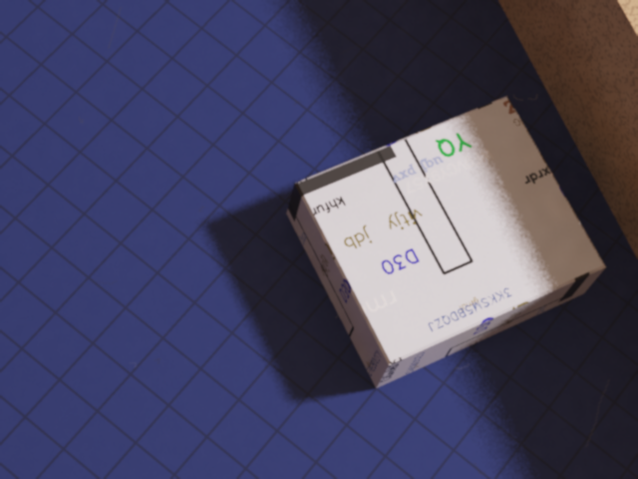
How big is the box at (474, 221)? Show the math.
Actual size ≈ 8.4 cm
Opposite edges: (326, 290), (557, 184)
Size in the image = √((557 - 326)² + (290 - 184)²) = 254 px
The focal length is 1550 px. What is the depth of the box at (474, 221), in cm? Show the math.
Distance from the camera = focal length × actual size / size in the image = 1550 × 8.4 / 254 = 51.3 cm
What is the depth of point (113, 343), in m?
0.502
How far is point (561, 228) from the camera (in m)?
0.505
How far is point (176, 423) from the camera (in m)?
0.495
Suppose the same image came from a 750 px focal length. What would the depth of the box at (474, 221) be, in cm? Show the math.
Distance from the camera = focal length × actual size / size in the image = 750 × 8.4 / 254 = 24.8 cm
